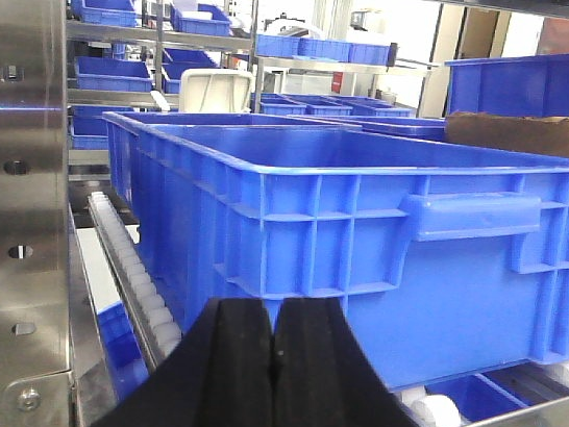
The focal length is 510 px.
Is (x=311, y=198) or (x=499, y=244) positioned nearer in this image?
(x=311, y=198)

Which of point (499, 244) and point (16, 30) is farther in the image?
point (499, 244)

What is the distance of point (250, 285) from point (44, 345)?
12.6cm

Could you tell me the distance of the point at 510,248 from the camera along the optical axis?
1.296ft

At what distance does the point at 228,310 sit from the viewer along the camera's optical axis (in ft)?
0.354

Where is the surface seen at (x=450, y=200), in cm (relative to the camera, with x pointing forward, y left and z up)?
(33.9, -10.8, 0.9)

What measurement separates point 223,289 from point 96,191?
0.783 metres

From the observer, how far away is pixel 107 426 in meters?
0.071

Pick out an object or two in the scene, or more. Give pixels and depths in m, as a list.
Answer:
- large blue crate (359,241): 0.332 m

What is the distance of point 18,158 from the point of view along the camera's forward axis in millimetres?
265

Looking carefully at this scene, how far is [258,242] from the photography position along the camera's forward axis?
30.9 centimetres

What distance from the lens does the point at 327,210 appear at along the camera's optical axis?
0.319 metres

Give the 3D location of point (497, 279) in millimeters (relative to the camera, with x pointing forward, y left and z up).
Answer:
(399, -160, -49)

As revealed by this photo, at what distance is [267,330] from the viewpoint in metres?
0.102

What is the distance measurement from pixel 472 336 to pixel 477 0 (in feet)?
3.827

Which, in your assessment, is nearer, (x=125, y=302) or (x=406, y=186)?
(x=406, y=186)

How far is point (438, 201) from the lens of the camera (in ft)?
1.095

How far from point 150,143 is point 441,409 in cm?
37.1
